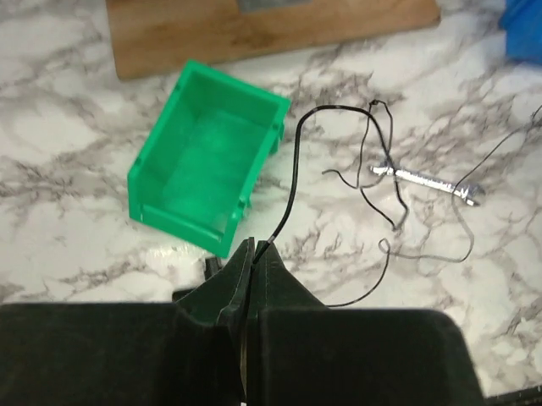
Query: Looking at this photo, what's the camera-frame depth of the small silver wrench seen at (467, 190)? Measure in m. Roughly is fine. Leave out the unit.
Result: 0.42
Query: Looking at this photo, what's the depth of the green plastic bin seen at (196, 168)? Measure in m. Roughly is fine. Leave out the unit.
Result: 0.41
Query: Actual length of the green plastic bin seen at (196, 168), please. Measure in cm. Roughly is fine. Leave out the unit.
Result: 18
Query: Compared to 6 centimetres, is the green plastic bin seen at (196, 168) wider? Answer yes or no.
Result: yes
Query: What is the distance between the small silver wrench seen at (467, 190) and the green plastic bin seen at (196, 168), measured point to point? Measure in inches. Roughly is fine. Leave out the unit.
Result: 13
